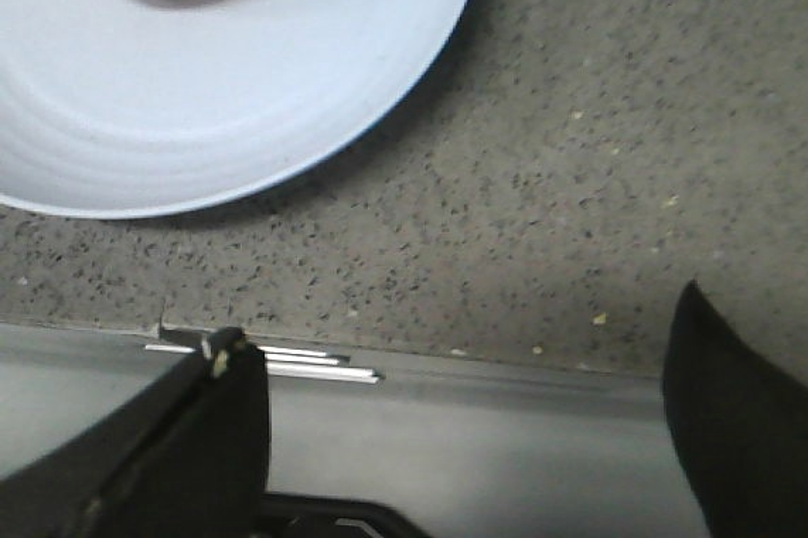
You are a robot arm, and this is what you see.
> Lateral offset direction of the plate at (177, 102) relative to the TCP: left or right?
left
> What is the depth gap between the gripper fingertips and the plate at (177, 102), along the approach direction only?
0.15 m
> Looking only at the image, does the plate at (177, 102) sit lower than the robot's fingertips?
no
